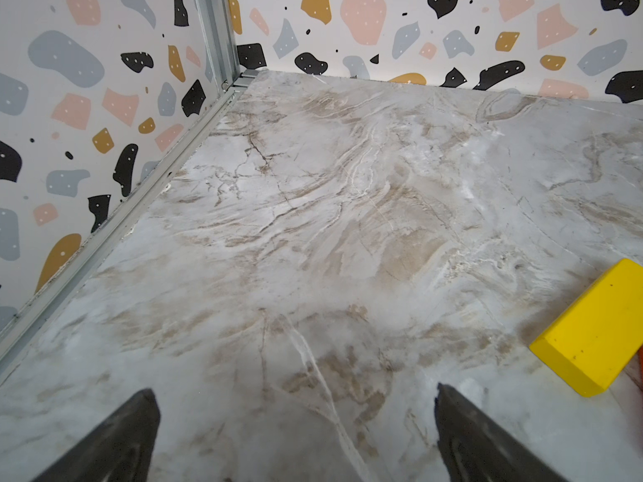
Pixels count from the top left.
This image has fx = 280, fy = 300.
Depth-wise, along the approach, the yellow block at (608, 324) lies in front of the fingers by 55mm.
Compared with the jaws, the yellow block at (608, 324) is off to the right.
